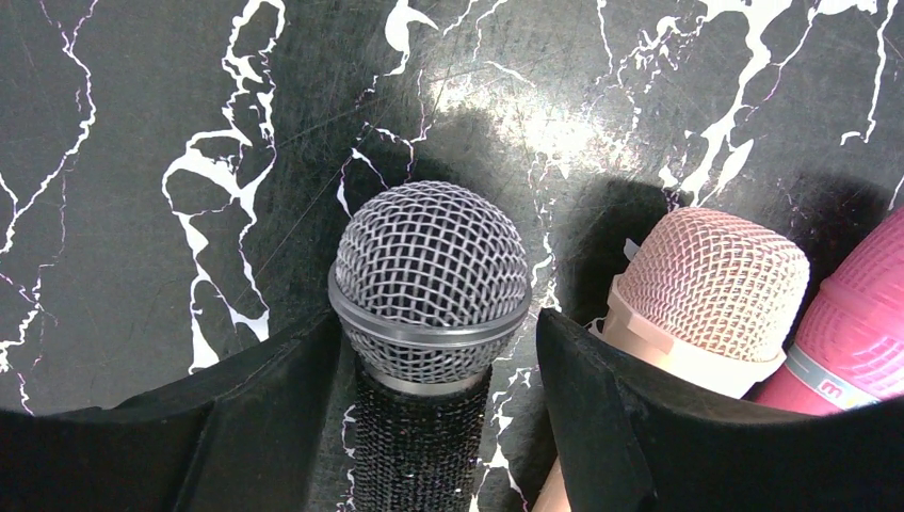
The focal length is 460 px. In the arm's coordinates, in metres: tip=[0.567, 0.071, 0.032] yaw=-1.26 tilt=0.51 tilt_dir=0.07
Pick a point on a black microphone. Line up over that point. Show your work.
Black microphone: pixel (432, 267)
Where the gripper would land: (436, 315)
Error right in the image: about -0.006 m
Error up in the image: about 0.034 m
Image right, in the arm's axes = (cos(yaw), sin(yaw)) = (cos(-1.26), sin(-1.26)) = (0.306, -0.952)
Image up, in the arm's axes = (-sin(yaw), cos(yaw)) = (0.952, 0.306)
Move = error right * image right + error up * image up = -0.006 * (0.306, -0.952) + 0.034 * (0.952, 0.306) = (0.031, 0.016) m
Goal = tip + move = (0.567, 0.071) + (0.031, 0.016) = (0.598, 0.087) m
Length of the move = sqrt(0.031^2 + 0.016^2) = 0.035 m
Lined up before moving (within 0.02 m)? 0.035 >= 0.02, so no
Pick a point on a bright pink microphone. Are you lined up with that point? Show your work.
Bright pink microphone: pixel (859, 341)
Where the gripper would land: (436, 315)
Error right in the image: about 0.134 m
Error up in the image: about -0.005 m
Image right, in the arm's axes = (cos(yaw), sin(yaw)) = (cos(-1.26), sin(-1.26)) = (0.306, -0.952)
Image up, in the arm's axes = (-sin(yaw), cos(yaw)) = (0.952, 0.306)
Move = error right * image right + error up * image up = 0.134 * (0.306, -0.952) + (-0.005) * (0.952, 0.306) = (0.036, -0.129) m
Goal = tip + move = (0.567, 0.071) + (0.036, -0.129) = (0.603, -0.058) m
Length of the move = sqrt(0.036^2 + (-0.129)^2) = 0.134 m
Lined up (within 0.02 m)? 0.134 >= 0.02, so no
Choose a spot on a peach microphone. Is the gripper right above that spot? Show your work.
Peach microphone: pixel (712, 283)
Where the gripper would land: (436, 315)
Error right in the image: about 0.066 m
Error up in the image: about 0.024 m
Image right, in the arm's axes = (cos(yaw), sin(yaw)) = (cos(-1.26), sin(-1.26)) = (0.306, -0.952)
Image up, in the arm's axes = (-sin(yaw), cos(yaw)) = (0.952, 0.306)
Move = error right * image right + error up * image up = 0.066 * (0.306, -0.952) + 0.024 * (0.952, 0.306) = (0.043, -0.055) m
Goal = tip + move = (0.567, 0.071) + (0.043, -0.055) = (0.610, 0.016) m
Length of the move = sqrt(0.043^2 + (-0.055)^2) = 0.070 m
Lined up (within 0.02 m)? 0.070 >= 0.02, so no
